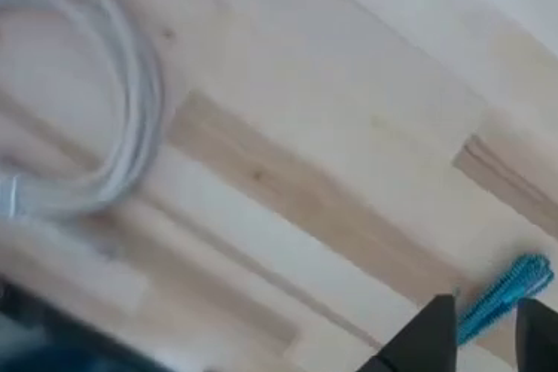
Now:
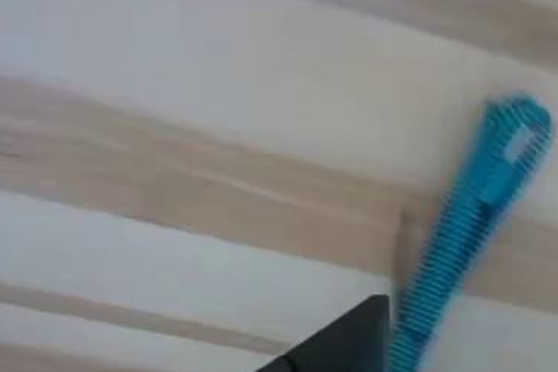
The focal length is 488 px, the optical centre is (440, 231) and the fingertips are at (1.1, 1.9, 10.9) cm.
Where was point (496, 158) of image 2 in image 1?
[517, 280]
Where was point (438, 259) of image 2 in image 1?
[469, 321]
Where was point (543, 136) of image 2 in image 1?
[547, 282]
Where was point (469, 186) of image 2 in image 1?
[499, 291]
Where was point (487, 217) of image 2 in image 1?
[502, 309]
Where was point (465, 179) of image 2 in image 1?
[497, 284]
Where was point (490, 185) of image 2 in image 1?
[509, 294]
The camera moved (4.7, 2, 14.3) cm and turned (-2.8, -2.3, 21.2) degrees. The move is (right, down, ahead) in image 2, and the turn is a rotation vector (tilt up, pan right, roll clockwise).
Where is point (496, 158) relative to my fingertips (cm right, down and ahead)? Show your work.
In image 1: (517, 280)
Lens distortion: small
With the camera's turn undone = (517, 280) rotated by (2.8, 2.3, -21.2) degrees = (545, 222)
Disparity in y = 222 − 158 = 64 px
Pixels from centre = 222 − 231 = -9 px
Depth = (focal length × move down − pixels from centre × move ahead) / disparity = (488 × 2 − (-9) × 14.3) / 64 = (976 − (-128.7)) / 64 = 1104.7 / 64 = 17.3 cm
Right of the camera = (x − centre x) × depth / focal length = (496 − 440) × 17.3 / 488 = 2.0 cm
Down from the camera = (y − centre y) × depth / focal length = (158 − 231) × 17.3 / 488 = -2.6 cm
Offset = (right, down, depth) − fingertips = (2.0, -2.6, 17.3) − (1.1, 1.9, 10.9) = (0.9, -4.5, 6.4) cm
Would the fingertips close on that exact spot? no
